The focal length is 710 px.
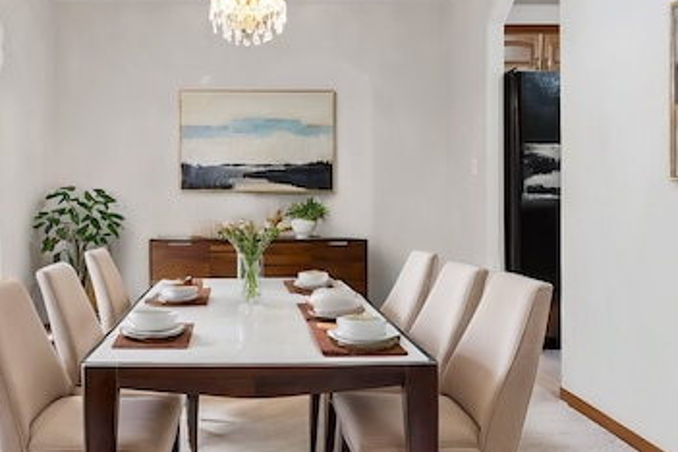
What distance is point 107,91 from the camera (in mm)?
5873

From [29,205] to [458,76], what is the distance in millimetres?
3542

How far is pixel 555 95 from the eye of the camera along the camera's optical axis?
16.7 feet

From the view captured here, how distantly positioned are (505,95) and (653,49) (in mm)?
2046

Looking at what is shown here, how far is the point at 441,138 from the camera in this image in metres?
6.26

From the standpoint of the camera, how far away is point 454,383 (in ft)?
7.79

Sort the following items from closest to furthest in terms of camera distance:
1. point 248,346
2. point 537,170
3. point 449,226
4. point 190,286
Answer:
point 248,346 → point 190,286 → point 537,170 → point 449,226

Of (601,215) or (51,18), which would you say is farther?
(51,18)

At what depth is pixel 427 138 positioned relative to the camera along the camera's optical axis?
6252 mm

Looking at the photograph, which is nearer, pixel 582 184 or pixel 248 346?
pixel 248 346

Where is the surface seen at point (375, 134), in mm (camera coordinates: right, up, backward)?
(300, 793, -6203)

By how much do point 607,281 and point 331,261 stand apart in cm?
258

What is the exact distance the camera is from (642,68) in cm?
325

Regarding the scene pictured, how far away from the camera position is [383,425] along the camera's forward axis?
2090 millimetres

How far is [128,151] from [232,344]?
427 centimetres

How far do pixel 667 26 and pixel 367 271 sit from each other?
3.50m

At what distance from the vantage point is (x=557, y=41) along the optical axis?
21.0 ft

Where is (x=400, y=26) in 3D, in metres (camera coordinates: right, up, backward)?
(0.52, 1.73, -6.21)

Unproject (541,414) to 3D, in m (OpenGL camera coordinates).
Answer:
(1.00, -0.95, -3.76)

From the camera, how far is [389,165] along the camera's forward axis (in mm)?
6220

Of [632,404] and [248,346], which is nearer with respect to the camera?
[248,346]

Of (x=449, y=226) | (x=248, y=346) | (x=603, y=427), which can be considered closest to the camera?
(x=248, y=346)

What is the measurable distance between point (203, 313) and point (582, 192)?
7.11 feet
